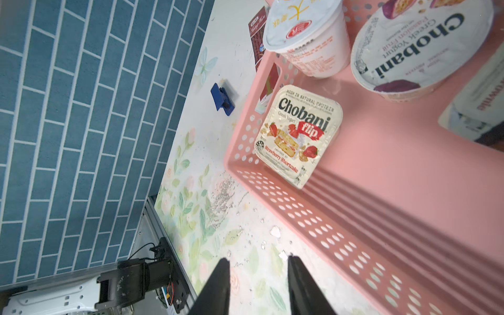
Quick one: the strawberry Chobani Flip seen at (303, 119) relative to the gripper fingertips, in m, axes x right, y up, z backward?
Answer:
0.065, 0.104, -0.140
